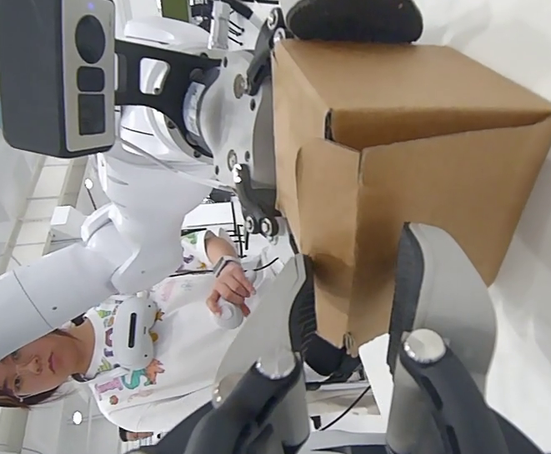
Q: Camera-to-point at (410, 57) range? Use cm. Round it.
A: around 15 cm
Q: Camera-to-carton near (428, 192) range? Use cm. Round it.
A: around 11 cm
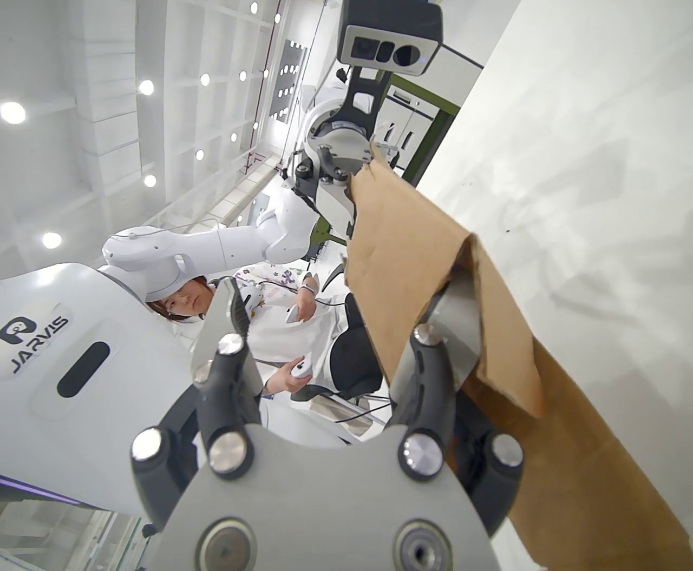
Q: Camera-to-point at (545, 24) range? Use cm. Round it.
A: around 30 cm
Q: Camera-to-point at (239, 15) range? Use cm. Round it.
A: around 431 cm
